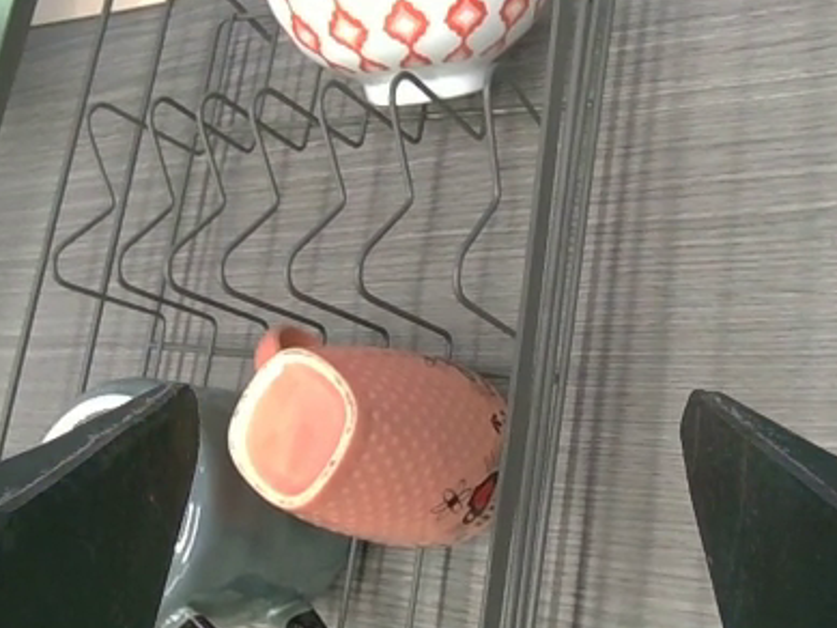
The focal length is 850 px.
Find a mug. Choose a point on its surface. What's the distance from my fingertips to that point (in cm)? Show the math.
Where the fingertips would meet: at (435, 413), depth ≈ 14.9 cm
Mug: at (373, 441), depth ≈ 23.8 cm
Ahead = object depth − fingertip depth = 23.8 − 14.9 = 8.9 cm
Right of the fingertips ≈ -1.9 cm
Down from the fingertips ≈ 1.9 cm
Total distance = √(ahead² + right² + down²) = √(8.9² + (-1.9)² + 1.9²) = 9.3 cm
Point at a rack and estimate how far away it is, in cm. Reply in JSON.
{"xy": [239, 194], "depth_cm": 42.7}
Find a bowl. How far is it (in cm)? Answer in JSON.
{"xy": [431, 1], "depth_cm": 27.2}
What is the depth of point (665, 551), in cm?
29.6
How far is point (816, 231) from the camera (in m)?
0.298
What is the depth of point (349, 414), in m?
0.235
